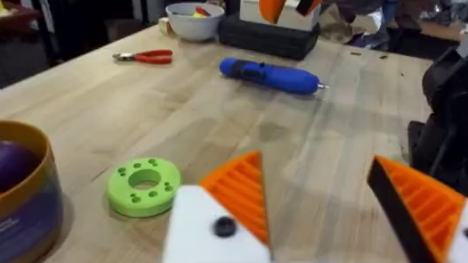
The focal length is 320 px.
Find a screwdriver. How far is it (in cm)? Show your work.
Position in the image: (269, 77)
Endpoints: (219, 66), (321, 86)
Size in the image = sqrt((321 - 219)**2 + (86 - 66)**2) = 104 px
Actual size ~ 21.3 cm
Distance = focal length * actual size / size in the image = 320 * 21.3 / 104 = 65.5 cm
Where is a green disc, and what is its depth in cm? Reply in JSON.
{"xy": [143, 185], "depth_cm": 40.2}
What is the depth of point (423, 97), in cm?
65.8
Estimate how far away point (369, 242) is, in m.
0.354
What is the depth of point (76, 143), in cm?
47.0
